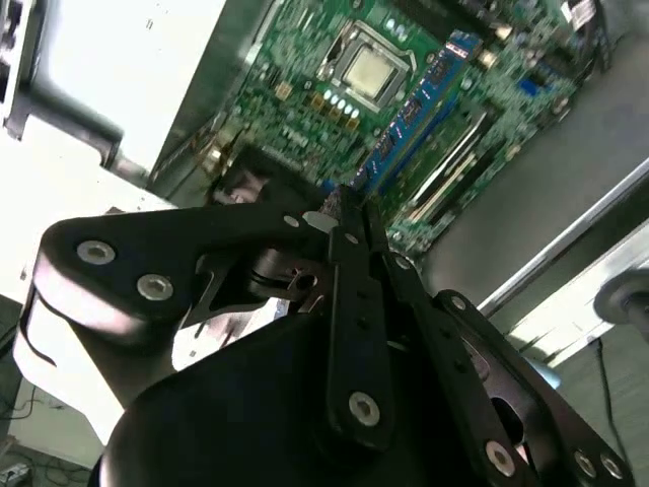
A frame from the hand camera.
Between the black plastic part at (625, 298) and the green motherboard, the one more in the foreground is the green motherboard.
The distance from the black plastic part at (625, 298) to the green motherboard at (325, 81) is 41.8 cm.
